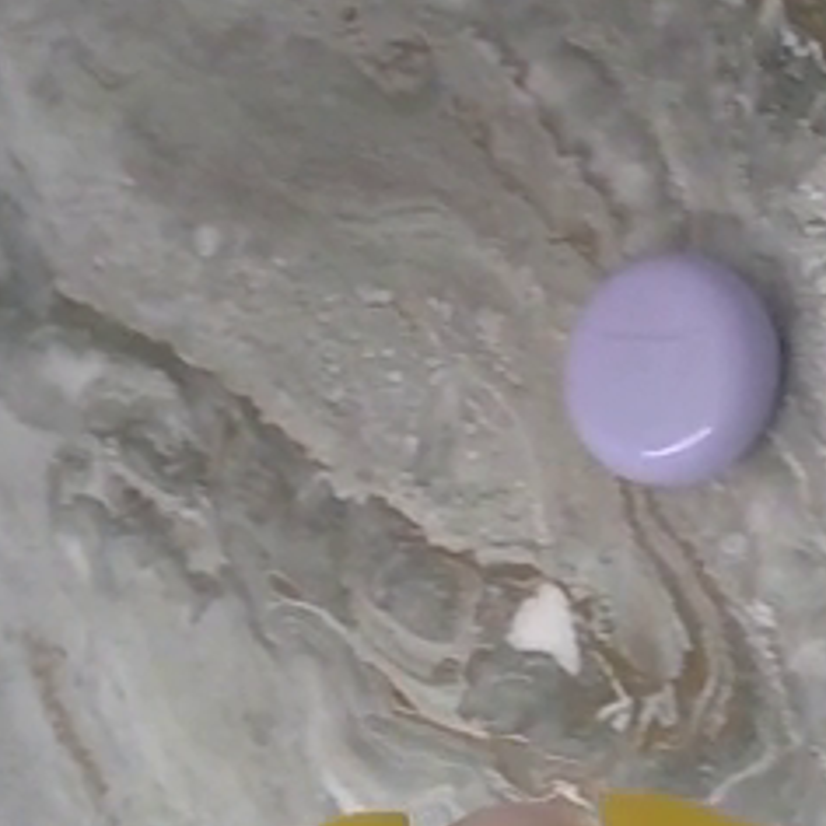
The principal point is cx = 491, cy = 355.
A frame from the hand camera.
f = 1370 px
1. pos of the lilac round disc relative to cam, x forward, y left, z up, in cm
[28.0, -3.7, -0.4]
